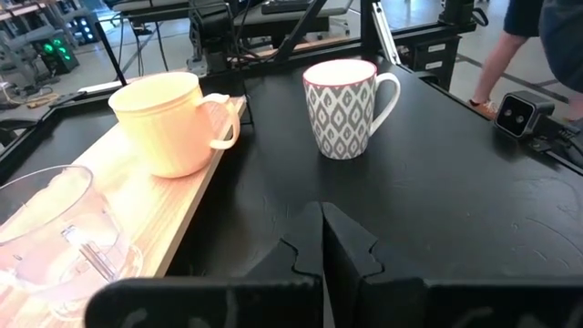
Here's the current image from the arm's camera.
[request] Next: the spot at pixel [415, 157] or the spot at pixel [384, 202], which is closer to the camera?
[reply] spot at pixel [384, 202]
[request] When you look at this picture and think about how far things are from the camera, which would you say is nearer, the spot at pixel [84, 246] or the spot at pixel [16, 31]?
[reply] spot at pixel [84, 246]
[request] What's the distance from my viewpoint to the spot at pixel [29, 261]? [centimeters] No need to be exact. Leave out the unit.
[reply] 16
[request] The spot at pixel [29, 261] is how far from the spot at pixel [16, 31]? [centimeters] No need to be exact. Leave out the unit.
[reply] 560
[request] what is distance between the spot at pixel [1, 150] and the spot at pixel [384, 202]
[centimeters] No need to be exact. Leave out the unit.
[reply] 63
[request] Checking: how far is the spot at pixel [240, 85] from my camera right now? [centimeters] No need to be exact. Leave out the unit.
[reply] 63
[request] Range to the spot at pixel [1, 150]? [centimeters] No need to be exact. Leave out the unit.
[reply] 50
